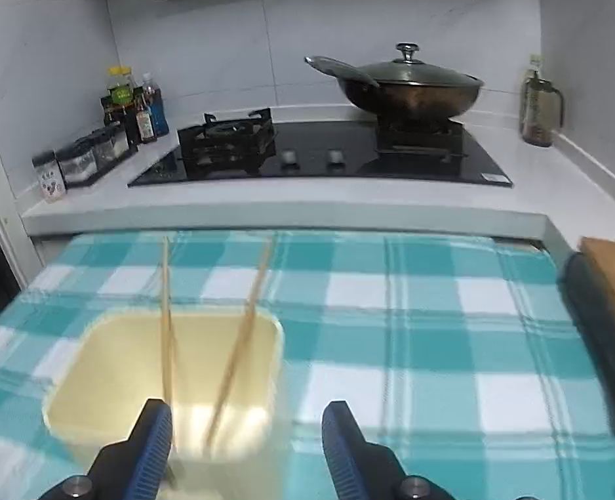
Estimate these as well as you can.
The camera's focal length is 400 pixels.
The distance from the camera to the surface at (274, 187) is 0.69 m.
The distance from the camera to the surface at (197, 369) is 0.33 m.
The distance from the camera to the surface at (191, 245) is 0.64 m.
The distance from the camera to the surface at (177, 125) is 1.18 m.
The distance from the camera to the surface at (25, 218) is 0.72 m.
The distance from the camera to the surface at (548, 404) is 0.34 m.
